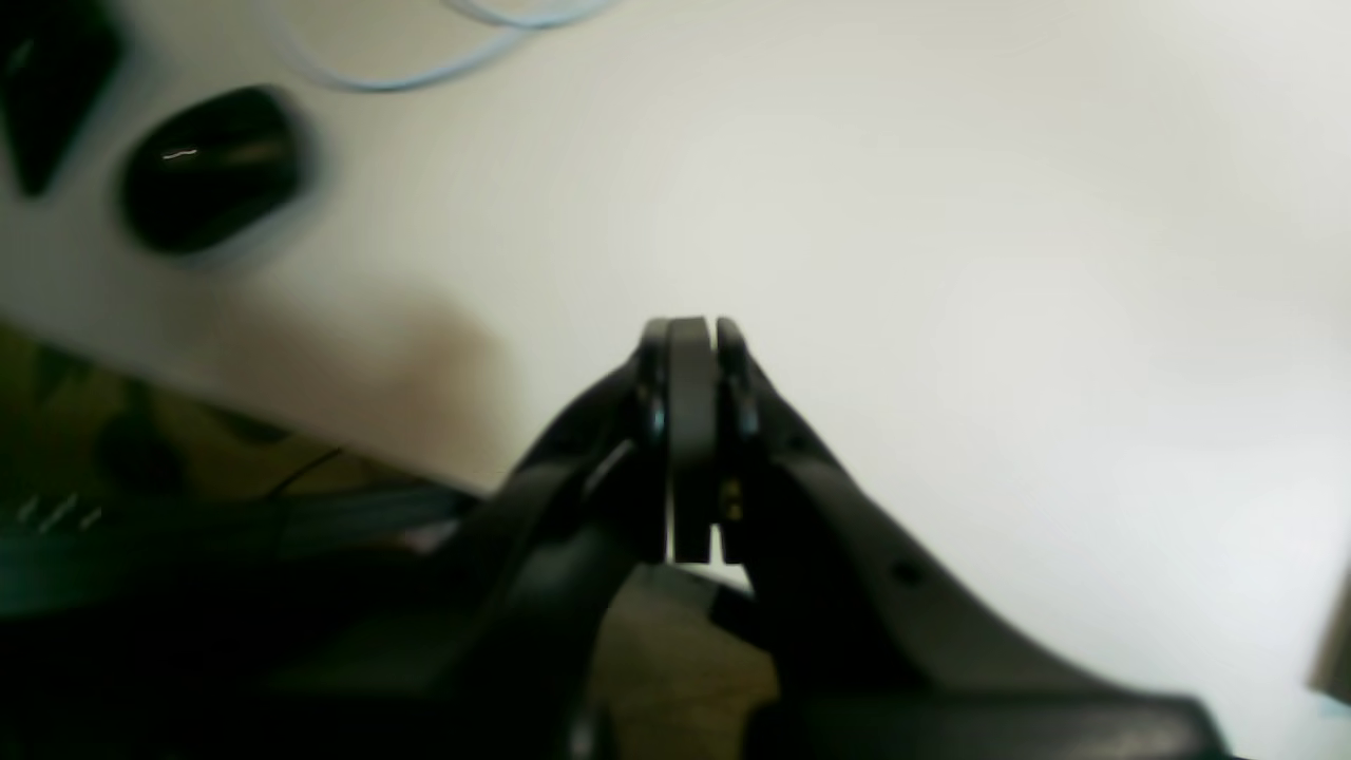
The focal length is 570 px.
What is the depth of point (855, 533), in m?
0.07
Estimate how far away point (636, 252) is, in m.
0.26
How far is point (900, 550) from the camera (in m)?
0.07
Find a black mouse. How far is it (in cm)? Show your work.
Pixel: (210, 168)
Endpoints: (175, 115), (243, 228)
Size in pixels = √((243 − 175)² + (228 − 115)²) = 132 px
Actual size ≈ 6.5 cm
Distance = focal length × actual size ÷ size in pixels = 570 × 6.5 ÷ 132 = 28.1 cm
